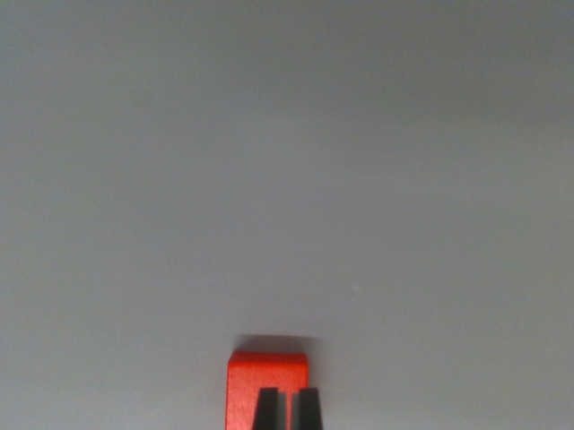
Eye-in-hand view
- please estimate depth for the red block
Give it in cm. Format: JSON
- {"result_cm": 30.0}
- What's the depth of the grey tabletop at (287, 180) in this frame (cm)? Format: JSON
- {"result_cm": 31.8}
